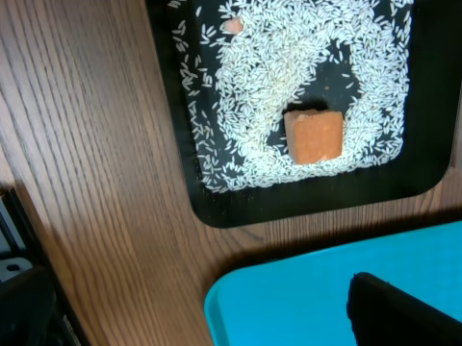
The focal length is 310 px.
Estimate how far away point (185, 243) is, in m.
0.289
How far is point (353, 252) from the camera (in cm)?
29.8
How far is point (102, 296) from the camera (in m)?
0.312
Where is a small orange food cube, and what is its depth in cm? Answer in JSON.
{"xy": [314, 128], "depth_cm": 22.2}
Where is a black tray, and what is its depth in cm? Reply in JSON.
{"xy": [399, 179], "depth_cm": 26.1}
